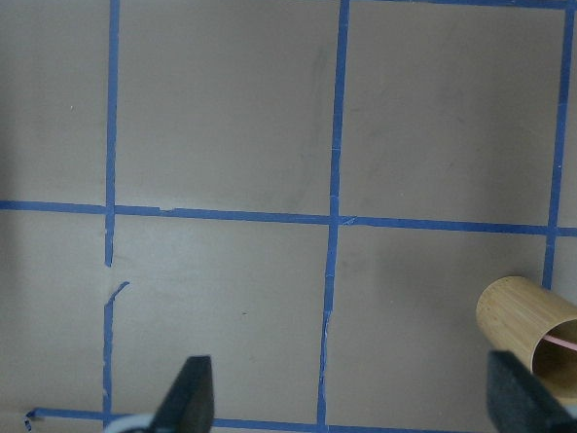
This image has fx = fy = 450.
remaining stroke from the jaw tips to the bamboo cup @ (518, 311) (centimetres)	25.2
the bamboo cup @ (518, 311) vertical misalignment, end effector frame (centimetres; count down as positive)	7.0
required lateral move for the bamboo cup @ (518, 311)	right
